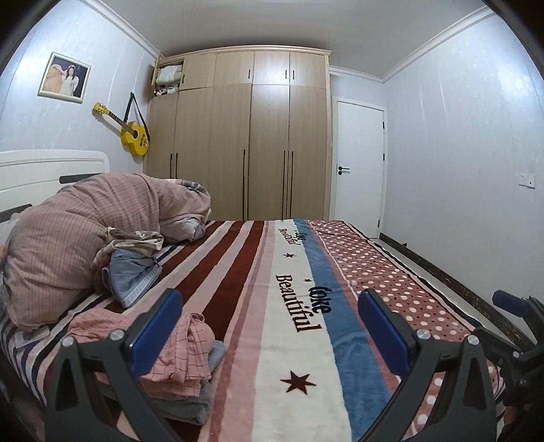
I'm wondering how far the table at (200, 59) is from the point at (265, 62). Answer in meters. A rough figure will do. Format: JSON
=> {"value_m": null}
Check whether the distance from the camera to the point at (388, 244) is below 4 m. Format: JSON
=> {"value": true}
